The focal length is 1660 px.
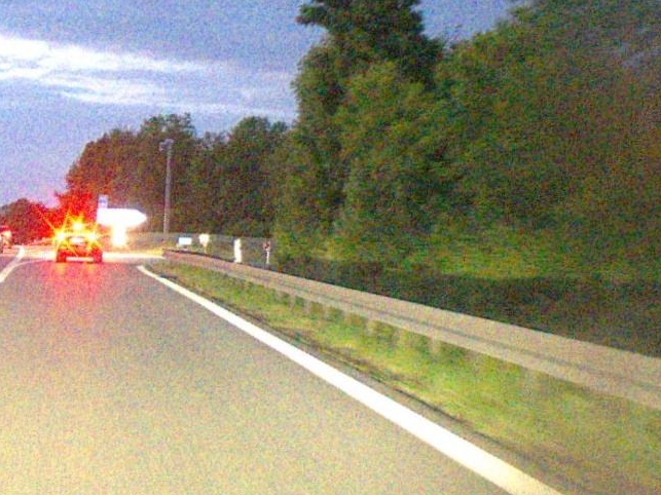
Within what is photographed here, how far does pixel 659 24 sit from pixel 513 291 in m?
8.98

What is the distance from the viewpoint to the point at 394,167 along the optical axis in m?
38.6

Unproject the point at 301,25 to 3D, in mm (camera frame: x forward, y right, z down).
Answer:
(45038, -780, -5729)

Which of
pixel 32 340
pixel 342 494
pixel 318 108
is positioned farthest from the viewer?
pixel 318 108

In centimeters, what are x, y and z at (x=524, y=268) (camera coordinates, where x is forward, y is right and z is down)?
(2606, 295, 30)

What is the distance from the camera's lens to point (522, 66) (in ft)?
103

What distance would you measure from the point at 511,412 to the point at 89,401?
3630 millimetres

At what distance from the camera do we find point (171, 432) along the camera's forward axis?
12313 millimetres

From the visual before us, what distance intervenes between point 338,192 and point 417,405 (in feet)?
94.8

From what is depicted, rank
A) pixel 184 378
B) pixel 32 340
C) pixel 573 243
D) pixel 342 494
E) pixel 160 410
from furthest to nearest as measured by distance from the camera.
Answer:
pixel 573 243
pixel 32 340
pixel 184 378
pixel 160 410
pixel 342 494

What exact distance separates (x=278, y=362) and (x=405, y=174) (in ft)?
66.0

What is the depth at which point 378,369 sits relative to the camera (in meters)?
18.7

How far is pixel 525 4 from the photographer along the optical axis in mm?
33450

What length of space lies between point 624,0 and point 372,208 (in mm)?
10204

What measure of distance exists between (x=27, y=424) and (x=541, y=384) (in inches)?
184

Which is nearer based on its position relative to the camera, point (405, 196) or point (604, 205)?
point (604, 205)

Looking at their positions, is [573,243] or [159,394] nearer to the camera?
[159,394]

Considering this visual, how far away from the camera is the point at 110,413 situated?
13499 mm

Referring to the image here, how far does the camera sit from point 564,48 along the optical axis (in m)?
30.8

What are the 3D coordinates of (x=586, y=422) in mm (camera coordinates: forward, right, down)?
(12313, 1823, 1204)

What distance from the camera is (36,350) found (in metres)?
19.7

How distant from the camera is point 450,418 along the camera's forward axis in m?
13.4

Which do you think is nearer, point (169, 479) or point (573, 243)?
point (169, 479)
